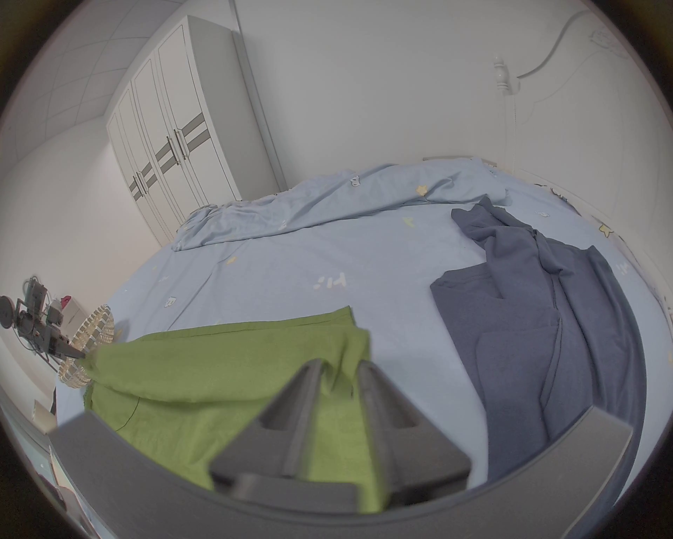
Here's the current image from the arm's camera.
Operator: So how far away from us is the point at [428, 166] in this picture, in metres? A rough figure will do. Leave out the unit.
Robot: 0.48
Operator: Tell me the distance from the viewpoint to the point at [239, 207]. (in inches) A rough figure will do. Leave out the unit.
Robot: 25
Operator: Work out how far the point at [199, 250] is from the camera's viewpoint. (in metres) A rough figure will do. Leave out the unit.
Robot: 0.58
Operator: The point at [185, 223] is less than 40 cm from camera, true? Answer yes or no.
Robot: no
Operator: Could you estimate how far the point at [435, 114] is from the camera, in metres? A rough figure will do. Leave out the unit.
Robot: 0.91
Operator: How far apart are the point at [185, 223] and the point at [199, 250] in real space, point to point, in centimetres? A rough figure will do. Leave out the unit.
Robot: 49
